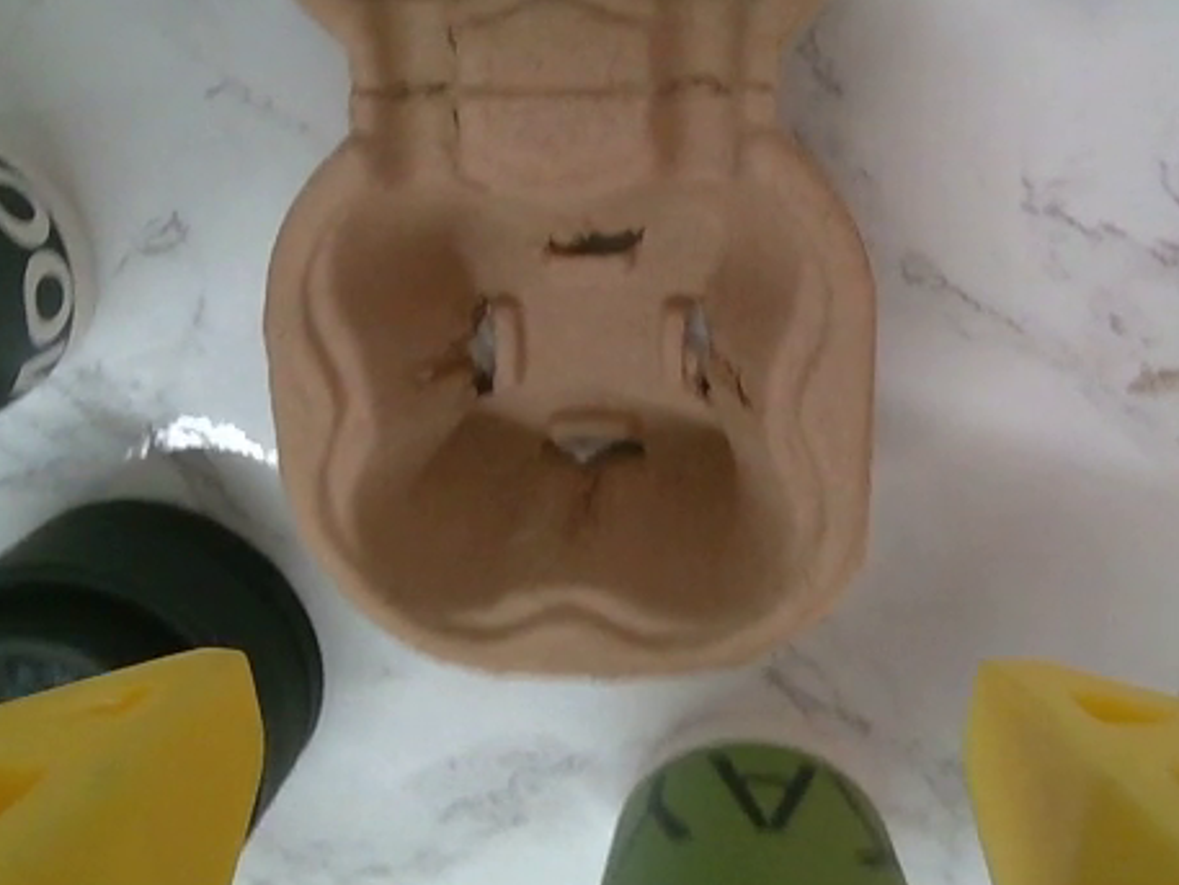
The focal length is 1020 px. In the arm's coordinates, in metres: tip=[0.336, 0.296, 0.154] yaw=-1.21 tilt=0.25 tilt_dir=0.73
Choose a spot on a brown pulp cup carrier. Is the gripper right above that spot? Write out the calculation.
Brown pulp cup carrier: pixel (574, 292)
Going straight down, the gripper lands at: (670, 369)
Error right in the picture ≈ -0.021 m
Error up in the picture ≈ 0.015 m
Picture right, in the arm's axes = (cos(yaw), sin(yaw)) = (cos(-1.21), sin(-1.21)) = (0.353, -0.936)
Picture up, in the arm's axes = (-sin(yaw), cos(yaw)) = (0.936, 0.353)
Move = error right × picture right + error up × picture up = -0.021 × (0.353, -0.936) + 0.015 × (0.936, 0.353) = (0.007, 0.025) m
Goal = tip + move = (0.336, 0.296) + (0.007, 0.025) = (0.343, 0.321) m
Distance to move = √(0.007² + 0.025²) = 0.026 m
Lined up (within 0.02 m)? 0.026 ≥ 0.02, so no
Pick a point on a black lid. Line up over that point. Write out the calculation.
Black lid: pixel (117, 586)
Going straight down, the gripper lands at: (670, 369)
Error right in the picture ≈ -0.117 m
Error up in the picture ≈ -0.046 m
Picture right, in the arm's axes = (cos(yaw), sin(yaw)) = (cos(-1.21), sin(-1.21)) = (0.353, -0.936)
Picture up, in the arm's axes = (-sin(yaw), cos(yaw)) = (0.936, 0.353)
Move = error right × picture right + error up × picture up = -0.117 × (0.353, -0.936) + (-0.046) × (0.936, 0.353) = (-0.084, 0.093) m
Goal = tip + move = (0.336, 0.296) + (-0.084, 0.093) = (0.252, 0.389) m
Distance to move = √((-0.084)² + 0.093²) = 0.125 m
Lined up to begin with (within 0.02 m)? 0.125 ≥ 0.02, so no
